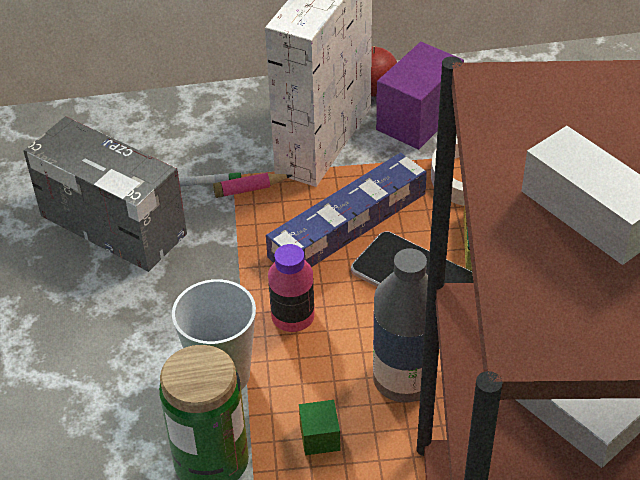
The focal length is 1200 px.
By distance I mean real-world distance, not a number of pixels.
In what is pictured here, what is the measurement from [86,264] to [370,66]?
420 millimetres

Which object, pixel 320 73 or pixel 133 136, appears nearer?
pixel 320 73

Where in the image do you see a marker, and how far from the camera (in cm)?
[247, 184], 140.7 cm

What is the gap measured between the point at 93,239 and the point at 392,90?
0.39 metres

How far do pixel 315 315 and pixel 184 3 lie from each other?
57.9cm

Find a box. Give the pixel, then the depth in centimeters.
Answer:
[411,96], 141.3 centimeters

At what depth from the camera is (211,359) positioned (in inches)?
42.22

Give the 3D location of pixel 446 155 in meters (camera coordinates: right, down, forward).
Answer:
(0.092, -0.062, 0.877)

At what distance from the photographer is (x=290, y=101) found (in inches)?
52.88

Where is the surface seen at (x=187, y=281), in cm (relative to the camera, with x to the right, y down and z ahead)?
(-14.6, 4.6, 132.6)

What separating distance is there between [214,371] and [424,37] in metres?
0.85

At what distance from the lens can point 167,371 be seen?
1.06 m

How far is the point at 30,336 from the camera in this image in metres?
1.28

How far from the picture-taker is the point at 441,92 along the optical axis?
83.9 centimetres

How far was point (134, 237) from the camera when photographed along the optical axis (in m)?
1.30

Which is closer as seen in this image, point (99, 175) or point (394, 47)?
point (99, 175)

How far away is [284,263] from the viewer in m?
1.21

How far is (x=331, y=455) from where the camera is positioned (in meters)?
1.17
